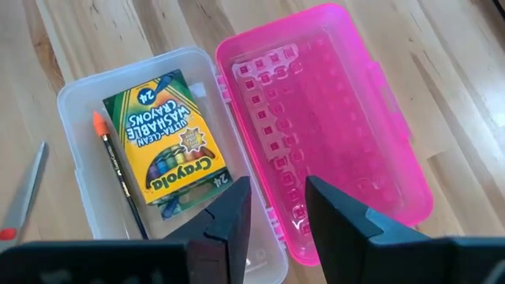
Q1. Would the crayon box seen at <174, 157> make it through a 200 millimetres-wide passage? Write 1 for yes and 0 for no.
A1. 1

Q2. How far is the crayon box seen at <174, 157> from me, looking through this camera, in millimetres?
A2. 214 millimetres

